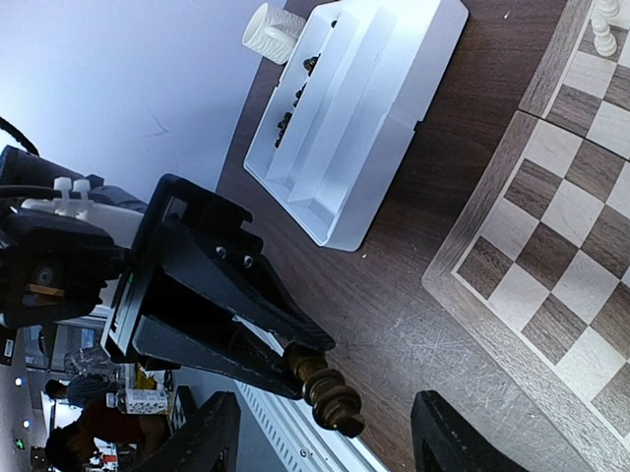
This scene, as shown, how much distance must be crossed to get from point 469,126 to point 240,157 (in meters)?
0.488

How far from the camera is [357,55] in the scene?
339mm

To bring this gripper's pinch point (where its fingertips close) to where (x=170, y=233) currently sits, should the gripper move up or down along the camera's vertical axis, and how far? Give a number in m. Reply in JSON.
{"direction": "up", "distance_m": 0.054}

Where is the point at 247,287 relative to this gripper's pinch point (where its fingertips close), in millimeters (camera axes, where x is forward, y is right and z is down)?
(36, -30, -33)

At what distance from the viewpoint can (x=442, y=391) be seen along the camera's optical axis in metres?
0.223

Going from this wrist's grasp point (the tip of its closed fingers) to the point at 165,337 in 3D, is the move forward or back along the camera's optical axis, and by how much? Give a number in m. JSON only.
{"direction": "forward", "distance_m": 0.033}

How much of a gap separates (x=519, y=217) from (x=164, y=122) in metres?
0.723

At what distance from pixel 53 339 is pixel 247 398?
0.763m

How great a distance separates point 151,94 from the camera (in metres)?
0.634

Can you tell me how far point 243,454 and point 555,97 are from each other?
572 mm

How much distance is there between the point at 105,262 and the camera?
0.110m

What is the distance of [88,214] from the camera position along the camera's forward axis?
4.53 inches

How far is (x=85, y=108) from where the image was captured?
56.3cm

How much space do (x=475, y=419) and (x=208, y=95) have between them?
77.4 cm

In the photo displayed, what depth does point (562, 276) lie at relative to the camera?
0.153 metres

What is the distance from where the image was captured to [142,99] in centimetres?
62.6

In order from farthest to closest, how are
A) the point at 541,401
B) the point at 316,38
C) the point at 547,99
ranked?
the point at 316,38 → the point at 547,99 → the point at 541,401

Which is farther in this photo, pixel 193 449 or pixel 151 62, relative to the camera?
pixel 151 62

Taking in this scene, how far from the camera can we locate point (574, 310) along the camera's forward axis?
14.3cm

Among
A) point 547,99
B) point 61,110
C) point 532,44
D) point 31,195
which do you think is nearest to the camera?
point 31,195

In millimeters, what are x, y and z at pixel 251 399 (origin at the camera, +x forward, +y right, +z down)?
(437, -99, 242)

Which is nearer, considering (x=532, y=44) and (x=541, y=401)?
(x=541, y=401)

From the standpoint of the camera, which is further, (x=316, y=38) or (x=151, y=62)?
(x=151, y=62)

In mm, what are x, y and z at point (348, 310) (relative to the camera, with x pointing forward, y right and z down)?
(324, 29, 76)

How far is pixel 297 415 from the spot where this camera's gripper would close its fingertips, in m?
0.304

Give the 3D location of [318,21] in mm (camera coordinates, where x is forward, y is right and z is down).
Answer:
(440, -2, -324)

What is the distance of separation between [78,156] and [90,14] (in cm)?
32.2
